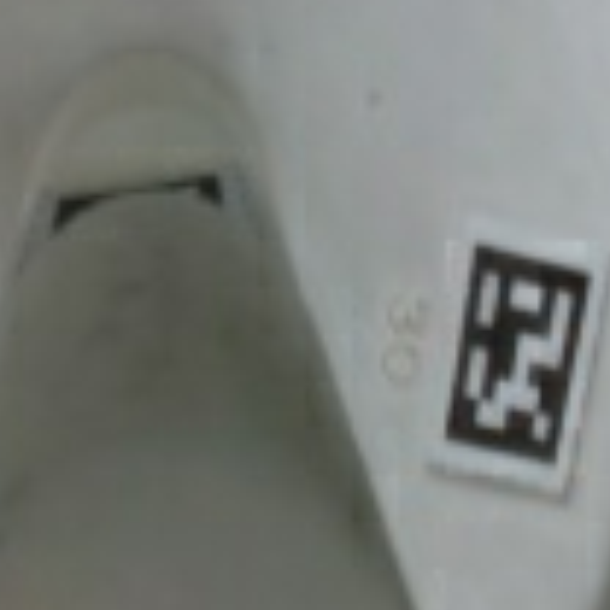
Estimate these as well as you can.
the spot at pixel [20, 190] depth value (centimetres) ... 14.6
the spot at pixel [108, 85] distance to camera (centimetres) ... 14.3
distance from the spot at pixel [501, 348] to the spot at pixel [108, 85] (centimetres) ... 7.1
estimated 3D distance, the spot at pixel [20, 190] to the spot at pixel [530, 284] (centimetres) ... 8.5
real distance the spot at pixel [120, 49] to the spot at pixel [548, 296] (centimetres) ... 7.6
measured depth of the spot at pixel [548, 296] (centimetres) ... 16.3
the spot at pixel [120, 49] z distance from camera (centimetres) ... 14.4
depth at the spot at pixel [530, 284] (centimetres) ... 16.2
